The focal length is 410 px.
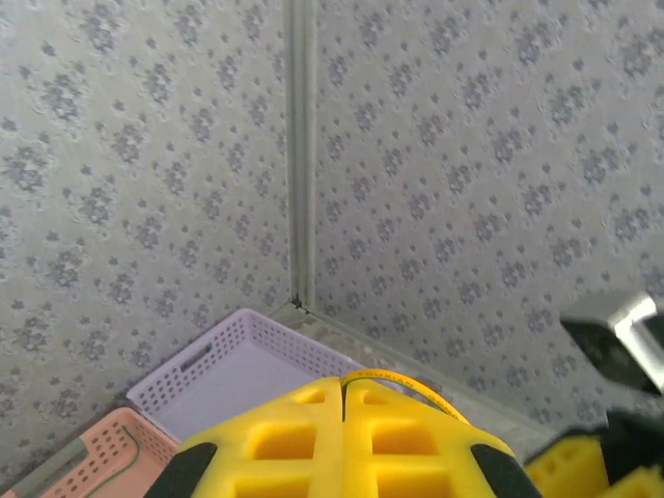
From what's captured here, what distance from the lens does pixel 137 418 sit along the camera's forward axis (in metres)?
0.561

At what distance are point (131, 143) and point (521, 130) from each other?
51.3 centimetres

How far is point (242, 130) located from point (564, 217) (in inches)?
19.75

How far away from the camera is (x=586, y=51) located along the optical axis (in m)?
0.470

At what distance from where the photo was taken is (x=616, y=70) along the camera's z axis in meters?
0.461

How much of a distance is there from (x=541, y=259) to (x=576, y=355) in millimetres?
168

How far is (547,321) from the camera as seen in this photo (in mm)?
639

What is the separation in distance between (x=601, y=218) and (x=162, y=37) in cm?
61.0

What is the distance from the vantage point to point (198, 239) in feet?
2.167

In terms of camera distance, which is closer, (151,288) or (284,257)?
(151,288)

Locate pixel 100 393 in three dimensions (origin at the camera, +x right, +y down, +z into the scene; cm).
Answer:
(-35.3, 21.4, 60.0)

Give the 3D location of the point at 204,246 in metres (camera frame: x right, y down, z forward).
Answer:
(-0.220, -0.005, 0.677)

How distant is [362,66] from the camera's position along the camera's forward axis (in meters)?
0.641

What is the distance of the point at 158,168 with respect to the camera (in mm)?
558

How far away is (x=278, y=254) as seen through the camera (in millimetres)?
856

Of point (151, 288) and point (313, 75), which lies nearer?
point (151, 288)

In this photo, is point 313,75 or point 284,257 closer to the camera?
point 313,75

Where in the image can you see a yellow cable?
[415, 386]
